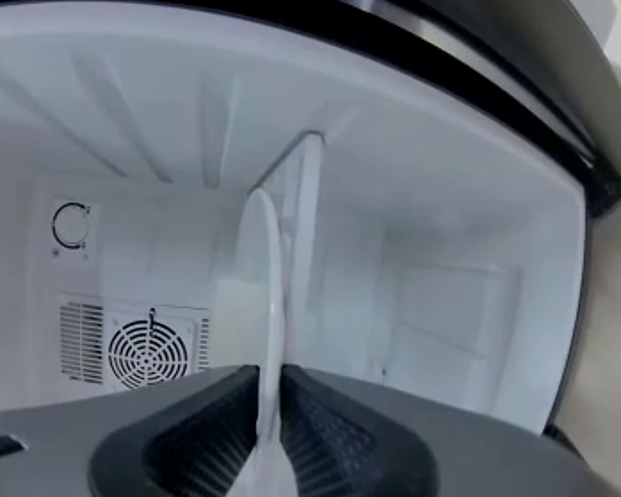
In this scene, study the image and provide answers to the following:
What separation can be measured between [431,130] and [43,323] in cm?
35.3

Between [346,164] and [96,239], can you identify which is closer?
[346,164]

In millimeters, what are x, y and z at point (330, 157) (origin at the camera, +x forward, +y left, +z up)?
(131, -10, 45)

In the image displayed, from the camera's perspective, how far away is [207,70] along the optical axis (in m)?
0.069

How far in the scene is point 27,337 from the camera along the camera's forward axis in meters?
0.181

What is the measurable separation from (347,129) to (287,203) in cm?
4.7

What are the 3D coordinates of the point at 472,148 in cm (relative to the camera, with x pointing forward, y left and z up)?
(10.5, -7.0, 4.1)

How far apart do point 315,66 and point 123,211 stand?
0.777ft

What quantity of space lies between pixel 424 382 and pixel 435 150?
8.59 inches

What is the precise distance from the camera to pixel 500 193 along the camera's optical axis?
0.147m

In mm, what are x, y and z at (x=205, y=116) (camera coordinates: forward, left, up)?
(97, 42, 54)

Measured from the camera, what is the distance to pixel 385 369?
0.953 feet

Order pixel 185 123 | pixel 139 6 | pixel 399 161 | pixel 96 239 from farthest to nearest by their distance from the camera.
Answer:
pixel 96 239
pixel 399 161
pixel 185 123
pixel 139 6

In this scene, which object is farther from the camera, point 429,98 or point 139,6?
point 429,98

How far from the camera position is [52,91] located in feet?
0.219

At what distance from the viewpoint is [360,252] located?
1.017 ft

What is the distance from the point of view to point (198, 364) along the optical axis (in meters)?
0.252

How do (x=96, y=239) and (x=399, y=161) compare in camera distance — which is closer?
(x=399, y=161)

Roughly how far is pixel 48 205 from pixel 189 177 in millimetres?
161

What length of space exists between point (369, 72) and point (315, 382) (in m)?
0.107

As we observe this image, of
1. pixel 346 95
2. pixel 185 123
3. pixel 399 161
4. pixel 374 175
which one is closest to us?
pixel 346 95

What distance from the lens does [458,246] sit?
226mm

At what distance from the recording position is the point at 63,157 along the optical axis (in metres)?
0.142
